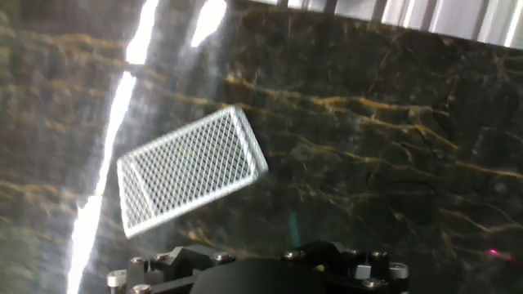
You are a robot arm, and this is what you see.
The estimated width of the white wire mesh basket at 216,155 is 7 cm.
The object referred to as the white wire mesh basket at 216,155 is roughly 13 cm long.
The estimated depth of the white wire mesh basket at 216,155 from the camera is 31 cm.
